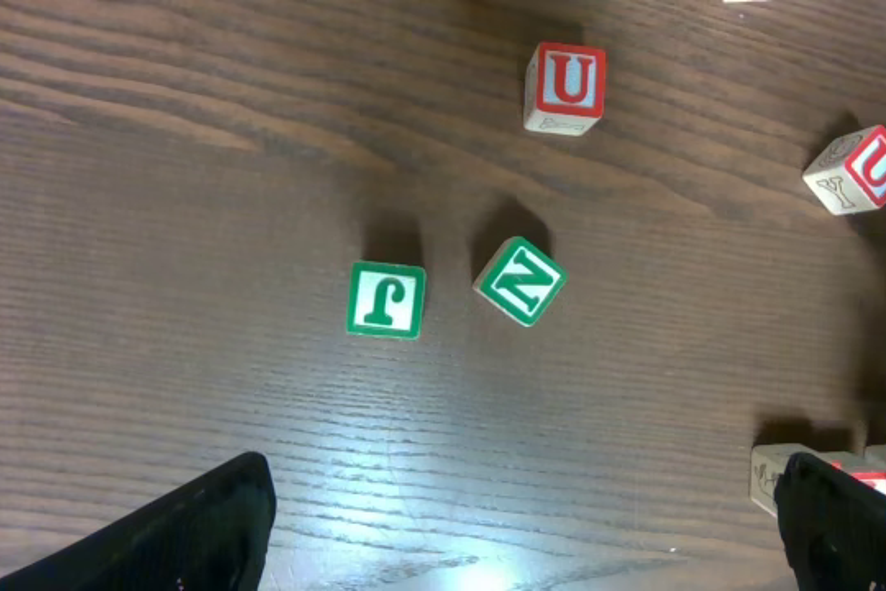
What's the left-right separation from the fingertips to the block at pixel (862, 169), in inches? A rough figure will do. Approximately 6 in to the right.
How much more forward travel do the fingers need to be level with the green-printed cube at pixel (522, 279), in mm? Approx. 138 mm.
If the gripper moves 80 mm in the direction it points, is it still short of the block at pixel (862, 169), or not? Yes
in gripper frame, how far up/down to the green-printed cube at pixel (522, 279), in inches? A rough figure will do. Move the gripper 1 in down.
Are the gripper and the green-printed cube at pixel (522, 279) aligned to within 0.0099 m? No
